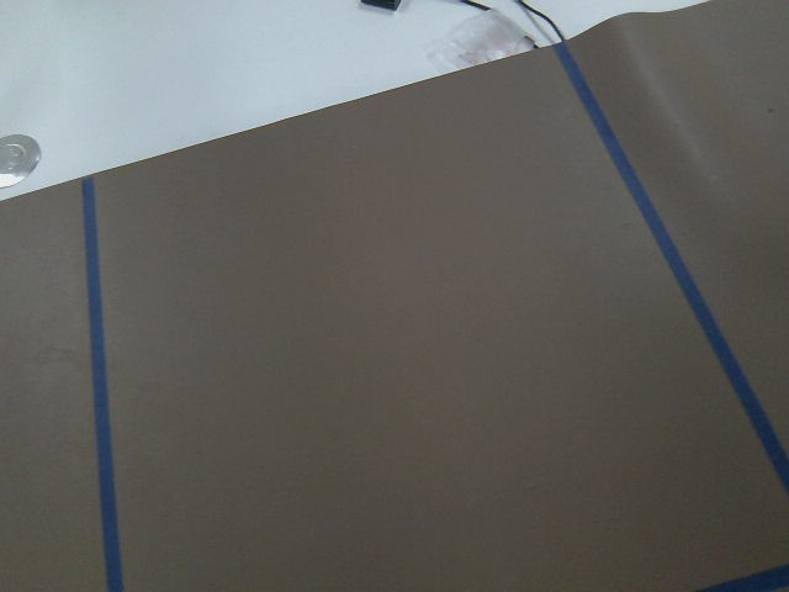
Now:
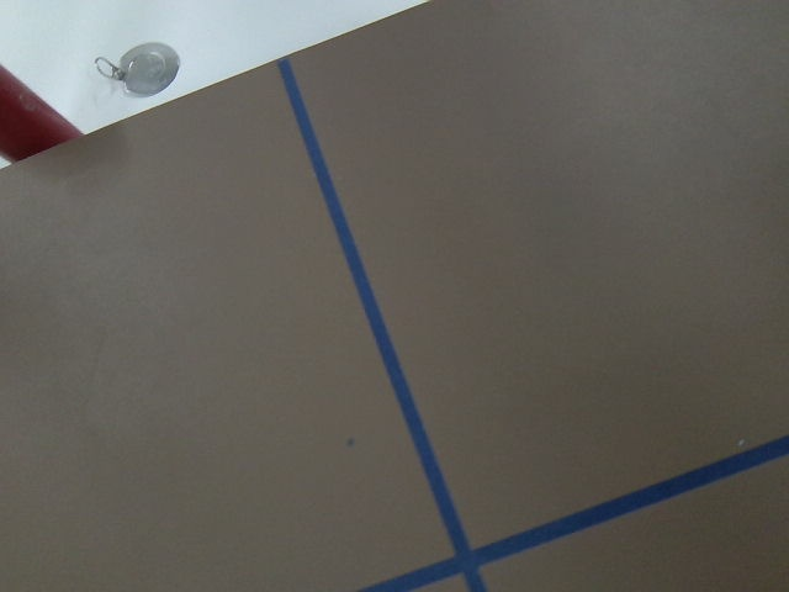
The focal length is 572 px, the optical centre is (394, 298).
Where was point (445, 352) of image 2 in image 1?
[217, 486]
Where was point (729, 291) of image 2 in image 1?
[511, 449]
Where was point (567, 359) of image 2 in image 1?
[336, 508]
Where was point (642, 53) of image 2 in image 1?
[468, 189]
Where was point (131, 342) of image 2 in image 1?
out of view
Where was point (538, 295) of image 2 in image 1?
[320, 433]
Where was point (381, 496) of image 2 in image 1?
out of view
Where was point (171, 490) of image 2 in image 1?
out of view
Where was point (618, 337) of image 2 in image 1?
[391, 488]
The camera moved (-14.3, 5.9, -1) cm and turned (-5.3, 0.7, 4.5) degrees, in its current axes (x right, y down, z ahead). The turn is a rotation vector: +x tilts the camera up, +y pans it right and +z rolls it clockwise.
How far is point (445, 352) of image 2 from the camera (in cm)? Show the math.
In image 1: (217, 486)
Lens distortion: small
With the camera's turn undone = (217, 486) rotated by (5.3, -0.7, -4.5) degrees = (227, 443)
Shift in x = 227 - 445 = -218 px
Pixels from centre = 227 - 394 = -167 px
Depth = (focal length × move right - pixels from centre × move ahead) / shift = (572 × (-14.3) - (-167) × (-1)) / (-218) = (-8179.6 - 167) / (-218) = -8346.6 / (-218) = 38.3 cm
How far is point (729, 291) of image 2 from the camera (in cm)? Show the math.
In image 1: (511, 449)
Lens distortion: small
With the camera's turn undone = (511, 449) rotated by (5.3, -0.7, -4.5) degrees = (511, 384)
Shift in x = 511 - 729 = -218 px
Pixels from centre = 511 - 394 = 117 px
Depth = (focal length × move right - pixels from centre × move ahead) / shift = (572 × (-14.3) - 117 × (-1)) / (-218) = (-8179.6 - (-117)) / (-218) = -8062.6 / (-218) = 37.0 cm
